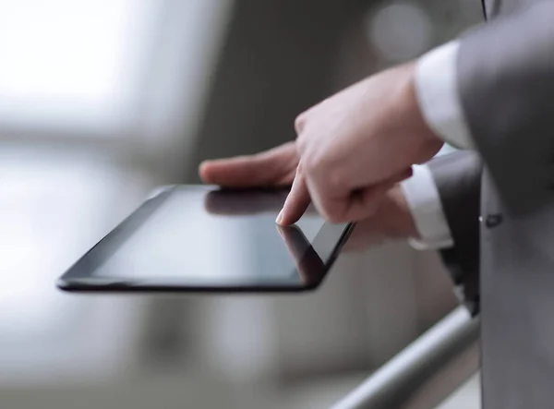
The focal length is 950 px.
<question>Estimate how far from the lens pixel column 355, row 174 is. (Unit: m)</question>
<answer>0.663 metres.</answer>
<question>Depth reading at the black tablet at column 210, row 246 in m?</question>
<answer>0.652 metres.</answer>
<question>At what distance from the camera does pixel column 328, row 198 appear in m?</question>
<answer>0.675 metres.</answer>
